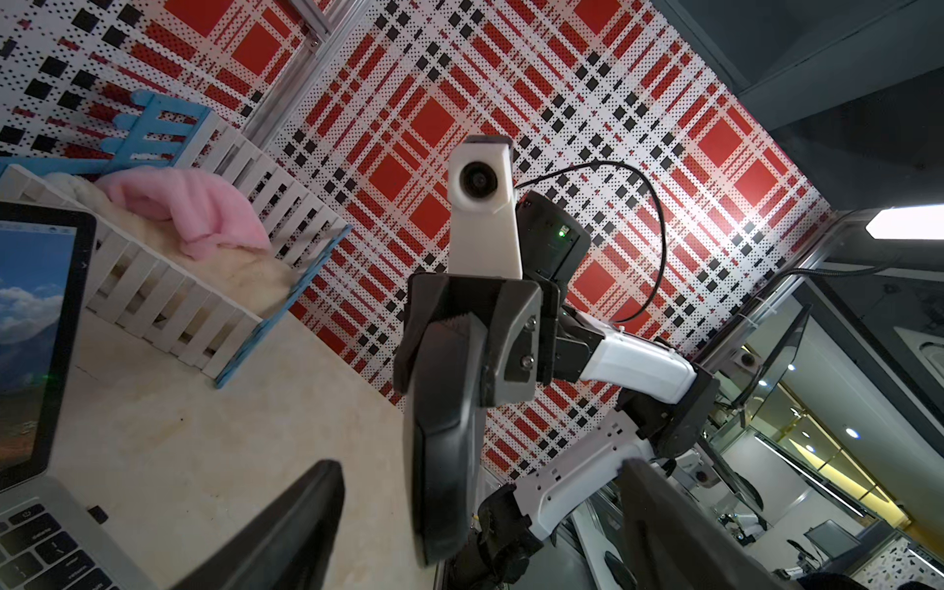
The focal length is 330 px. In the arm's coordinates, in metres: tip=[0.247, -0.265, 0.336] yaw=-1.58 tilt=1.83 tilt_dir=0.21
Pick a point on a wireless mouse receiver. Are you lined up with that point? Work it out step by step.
Wireless mouse receiver: at (96, 514)
Spot straight below the gripper: (458, 501)
Gap right in the image ≈ -0.149 m
Gap up in the image ≈ 0.157 m (as if seen from straight overhead; perspective puts the point's pixel below the landing spot)
Image right, in the arm's axes = (cos(yaw), sin(yaw)) = (cos(-1.58), sin(-1.58)) = (-0.009, -1.000)
Image up, in the arm's axes = (-sin(yaw), cos(yaw)) = (1.000, -0.009)
Move = gap right × image right + gap up × image up = -0.149 × (-0.009, -1.000) + 0.157 × (1.000, -0.009) = (0.158, 0.148) m
New position = tip + move = (0.247, -0.265) + (0.158, 0.148) = (0.405, -0.117) m
Distance to move = √(0.158² + 0.148²) = 0.216 m
Lined up (within 0.02 m)? 0.216 ≥ 0.02, so no
